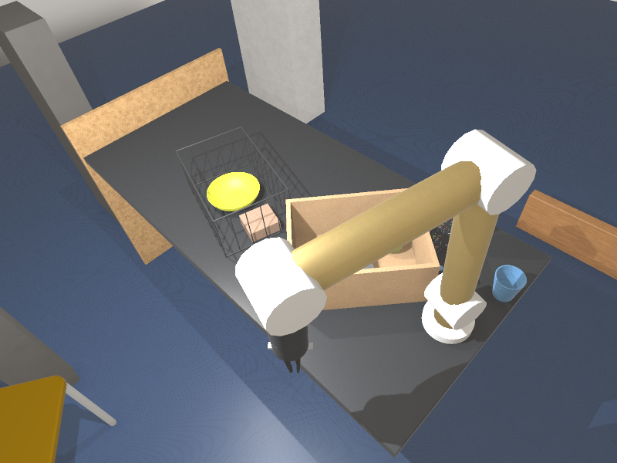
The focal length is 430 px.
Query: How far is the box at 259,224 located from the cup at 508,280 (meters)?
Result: 0.79 m
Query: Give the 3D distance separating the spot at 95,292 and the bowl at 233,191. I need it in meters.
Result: 1.20 m
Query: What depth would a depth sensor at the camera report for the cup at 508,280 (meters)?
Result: 1.24 m
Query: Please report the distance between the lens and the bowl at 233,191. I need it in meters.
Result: 1.61 m
